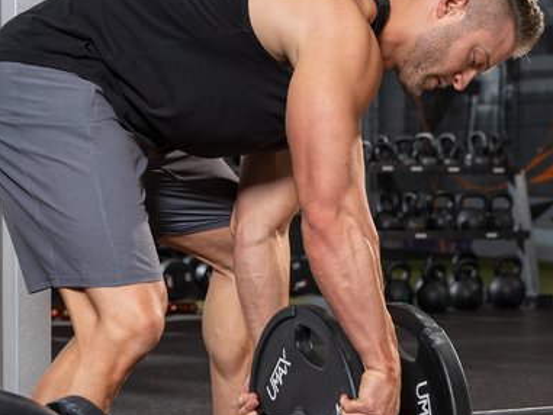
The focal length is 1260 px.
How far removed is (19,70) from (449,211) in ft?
15.9

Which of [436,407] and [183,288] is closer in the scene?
[436,407]

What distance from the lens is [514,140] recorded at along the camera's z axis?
9579mm

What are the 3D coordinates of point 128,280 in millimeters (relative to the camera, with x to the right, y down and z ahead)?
(-216, 107, 1861)

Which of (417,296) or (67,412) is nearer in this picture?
(67,412)

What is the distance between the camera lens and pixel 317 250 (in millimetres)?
1715

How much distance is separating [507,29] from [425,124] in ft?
28.0

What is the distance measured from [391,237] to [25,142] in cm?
444

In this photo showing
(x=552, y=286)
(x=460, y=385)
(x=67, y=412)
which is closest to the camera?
(x=67, y=412)

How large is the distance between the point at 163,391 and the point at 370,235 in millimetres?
2268

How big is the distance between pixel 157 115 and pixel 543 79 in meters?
7.70

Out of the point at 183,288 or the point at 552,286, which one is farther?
the point at 552,286

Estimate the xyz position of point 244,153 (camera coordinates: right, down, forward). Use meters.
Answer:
(-0.05, -0.09, 2.04)

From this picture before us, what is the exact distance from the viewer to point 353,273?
170 cm

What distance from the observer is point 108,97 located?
6.34ft

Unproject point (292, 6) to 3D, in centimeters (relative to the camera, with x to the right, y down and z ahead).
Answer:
(2, -28, 179)

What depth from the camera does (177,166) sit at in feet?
7.24

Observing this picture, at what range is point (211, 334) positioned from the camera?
7.58ft

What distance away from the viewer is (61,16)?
6.43 ft

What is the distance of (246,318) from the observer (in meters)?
2.26

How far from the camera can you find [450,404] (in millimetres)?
1799

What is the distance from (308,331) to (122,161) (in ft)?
1.29

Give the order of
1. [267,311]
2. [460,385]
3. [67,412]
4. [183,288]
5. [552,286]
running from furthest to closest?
[552,286], [183,288], [267,311], [460,385], [67,412]
